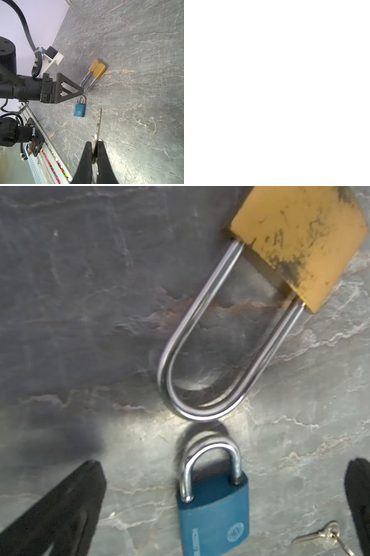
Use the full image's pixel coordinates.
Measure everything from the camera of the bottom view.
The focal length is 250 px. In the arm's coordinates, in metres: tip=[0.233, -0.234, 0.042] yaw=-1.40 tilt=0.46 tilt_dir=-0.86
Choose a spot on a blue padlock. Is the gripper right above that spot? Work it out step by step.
Blue padlock: at (212, 518)
Spot straight below the gripper: (193, 432)
Error right in the image ≈ 0.005 m
Error up in the image ≈ -0.037 m
Image right, in the arm's axes = (cos(yaw), sin(yaw)) = (cos(-1.40), sin(-1.40)) = (0.170, -0.985)
Image up, in the arm's axes = (-sin(yaw), cos(yaw)) = (0.985, 0.170)
Move = error right × image right + error up × image up = 0.005 × (0.170, -0.985) + (-0.037) × (0.985, 0.170) = (-0.036, -0.011) m
Goal = tip + move = (0.233, -0.234) + (-0.036, -0.011) = (0.197, -0.245) m
Distance to move = √((-0.036)² + (-0.011)²) = 0.038 m
Lined up (within 0.02 m)? 0.038 ≥ 0.02, so no
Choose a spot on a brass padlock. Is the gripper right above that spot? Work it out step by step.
Brass padlock: at (298, 218)
Spot straight below the gripper: (193, 432)
Error right in the image ≈ 0.038 m
Error up in the image ≈ 0.091 m
Image right, in the arm's axes = (cos(yaw), sin(yaw)) = (cos(-1.40), sin(-1.40)) = (0.170, -0.985)
Image up, in the arm's axes = (-sin(yaw), cos(yaw)) = (0.985, 0.170)
Move = error right × image right + error up × image up = 0.038 × (0.170, -0.985) + 0.091 × (0.985, 0.170) = (0.096, -0.022) m
Goal = tip + move = (0.233, -0.234) + (0.096, -0.022) = (0.329, -0.256) m
Distance to move = √(0.096² + (-0.022)²) = 0.098 m
Lined up (within 0.02 m)? 0.098 ≥ 0.02, so no
